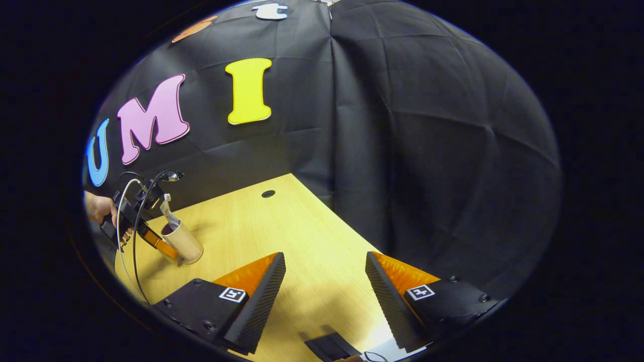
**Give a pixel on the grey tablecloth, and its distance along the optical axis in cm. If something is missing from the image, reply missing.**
missing

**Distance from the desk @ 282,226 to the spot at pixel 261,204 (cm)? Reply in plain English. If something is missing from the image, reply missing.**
Going straight from the spot at pixel 261,204 to the desk @ 282,226 covers 16.2 centimeters.

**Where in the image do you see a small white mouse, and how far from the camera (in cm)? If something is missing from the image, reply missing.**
missing

